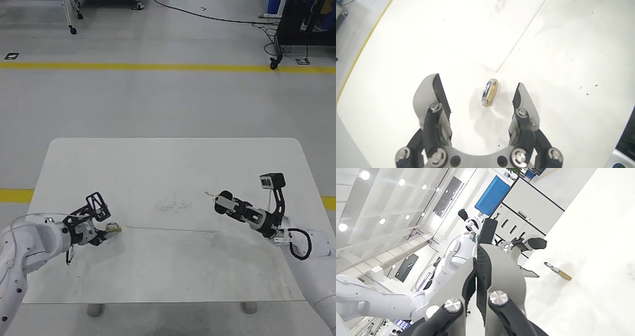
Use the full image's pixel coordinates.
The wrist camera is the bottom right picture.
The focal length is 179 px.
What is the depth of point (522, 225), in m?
2.063
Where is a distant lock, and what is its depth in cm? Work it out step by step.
Pixel: (558, 270)
Edge pixels: (544, 262), (570, 279)
Size in the image = √((570 − 544)² + (279 − 262)²) = 31 px
Physical size ≈ 6.7 cm
Depth = focal length × physical size / size in the image = 179 × 6.7 / 31 = 38.7 cm
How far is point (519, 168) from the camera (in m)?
5.649
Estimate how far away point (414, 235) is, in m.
6.126
